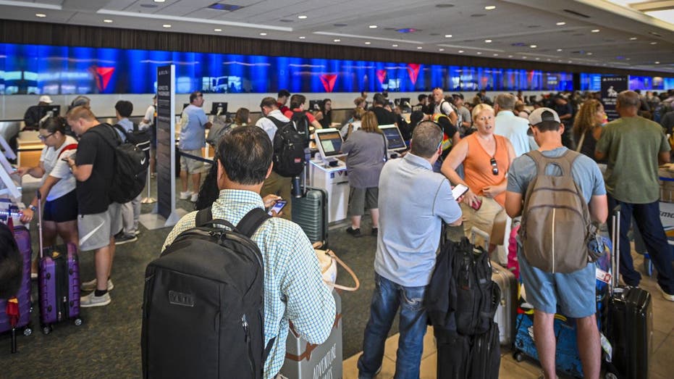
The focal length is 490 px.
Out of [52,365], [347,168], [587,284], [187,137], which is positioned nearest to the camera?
[587,284]

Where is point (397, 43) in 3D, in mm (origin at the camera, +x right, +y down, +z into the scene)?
(1646, -3957, 13352)

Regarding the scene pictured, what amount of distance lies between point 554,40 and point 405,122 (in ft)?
24.3

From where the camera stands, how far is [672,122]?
5855mm

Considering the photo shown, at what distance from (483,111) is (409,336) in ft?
5.60

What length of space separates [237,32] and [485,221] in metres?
9.02

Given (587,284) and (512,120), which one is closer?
(587,284)

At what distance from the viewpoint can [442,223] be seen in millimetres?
2422

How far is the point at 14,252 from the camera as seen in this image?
1.09 m

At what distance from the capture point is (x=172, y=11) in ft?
26.3

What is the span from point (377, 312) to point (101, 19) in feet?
28.1

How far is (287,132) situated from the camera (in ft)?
15.1

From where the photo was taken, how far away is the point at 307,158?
527 centimetres

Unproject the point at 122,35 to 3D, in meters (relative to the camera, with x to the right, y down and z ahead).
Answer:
(-4.49, -3.23, 10.33)

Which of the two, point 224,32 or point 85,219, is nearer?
point 85,219

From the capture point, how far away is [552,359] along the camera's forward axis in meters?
2.51

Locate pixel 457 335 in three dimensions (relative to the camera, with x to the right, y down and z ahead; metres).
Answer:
(0.57, 0.69, 2.33)

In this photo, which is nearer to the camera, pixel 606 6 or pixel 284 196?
pixel 284 196

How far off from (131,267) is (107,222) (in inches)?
42.4

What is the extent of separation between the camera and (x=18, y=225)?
10.9ft

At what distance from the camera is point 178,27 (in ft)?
33.1

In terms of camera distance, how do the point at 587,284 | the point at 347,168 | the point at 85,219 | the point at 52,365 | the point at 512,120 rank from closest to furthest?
the point at 587,284
the point at 52,365
the point at 85,219
the point at 512,120
the point at 347,168

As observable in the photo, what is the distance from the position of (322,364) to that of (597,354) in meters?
1.36
